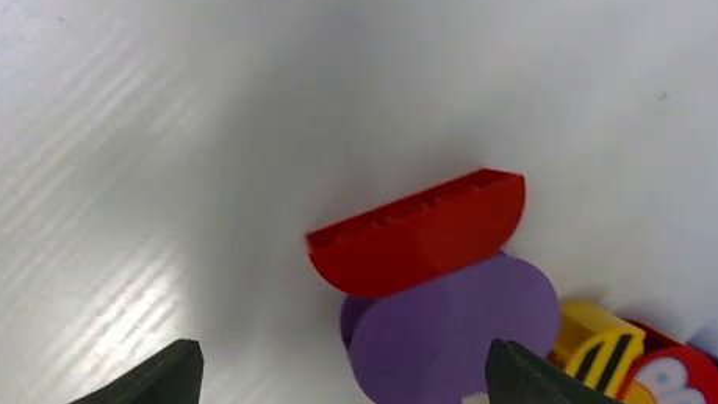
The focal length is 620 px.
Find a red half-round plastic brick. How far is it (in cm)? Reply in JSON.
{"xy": [420, 226], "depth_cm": 17.0}
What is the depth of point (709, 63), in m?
0.199
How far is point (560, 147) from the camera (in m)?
0.199
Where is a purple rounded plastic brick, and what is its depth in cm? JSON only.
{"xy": [443, 331], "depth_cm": 17.6}
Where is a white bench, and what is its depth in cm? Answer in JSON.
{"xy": [77, 126], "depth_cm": 18.1}
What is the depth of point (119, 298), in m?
0.193
